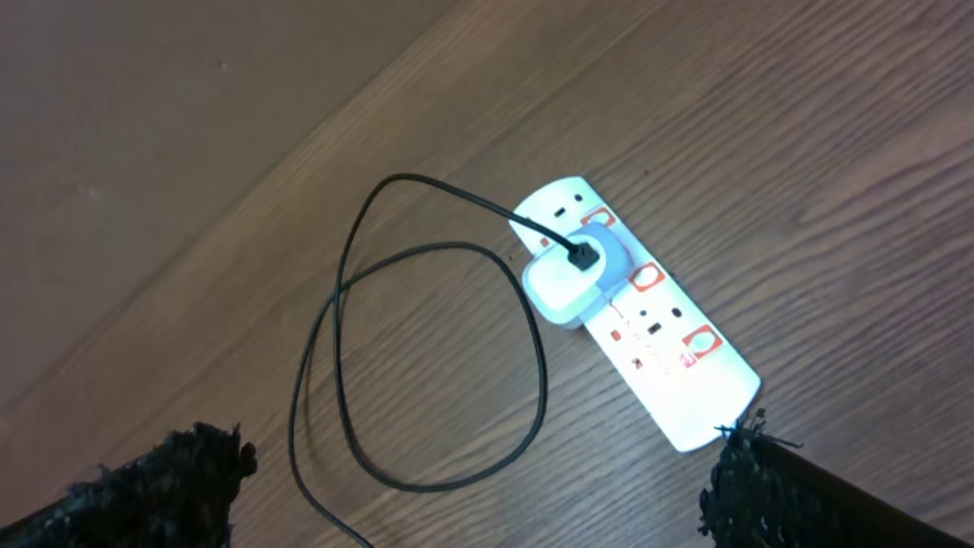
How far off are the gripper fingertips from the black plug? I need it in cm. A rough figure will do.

roughly 23 cm

